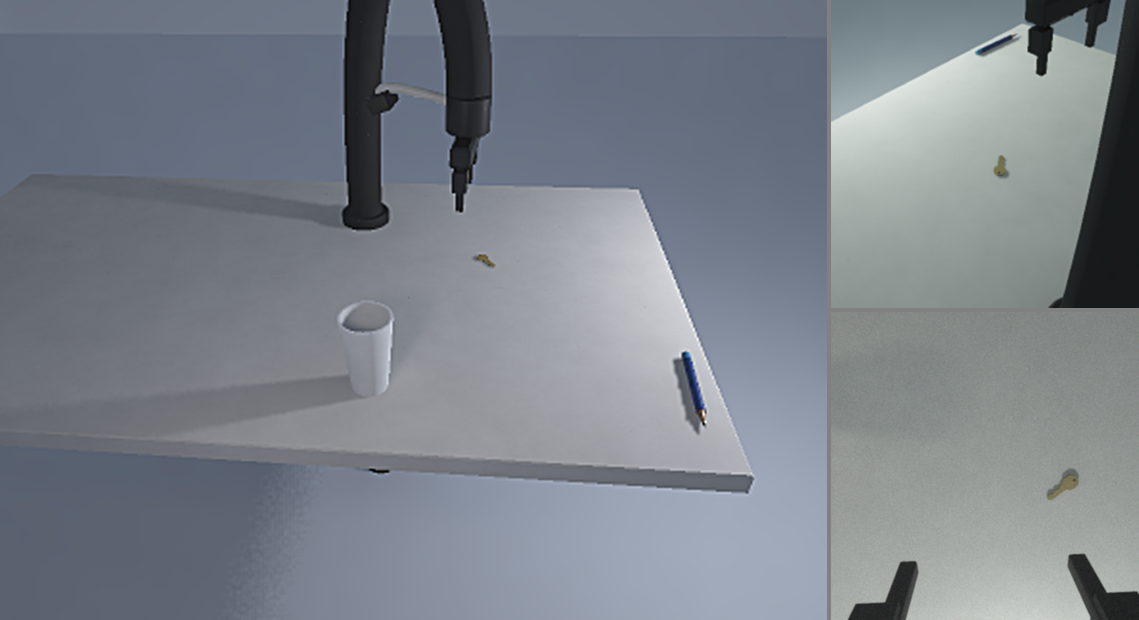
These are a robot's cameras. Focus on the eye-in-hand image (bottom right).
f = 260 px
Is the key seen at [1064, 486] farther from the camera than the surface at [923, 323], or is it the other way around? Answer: The farther one is the key seen at [1064, 486].
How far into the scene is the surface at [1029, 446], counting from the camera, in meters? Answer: Around 0.298 m.
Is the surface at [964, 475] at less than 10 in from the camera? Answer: No.
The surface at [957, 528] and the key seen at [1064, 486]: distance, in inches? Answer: 5.8 in
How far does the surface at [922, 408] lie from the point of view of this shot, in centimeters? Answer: I'd say 28.1 cm.
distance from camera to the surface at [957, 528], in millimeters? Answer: 338 mm, roughly.
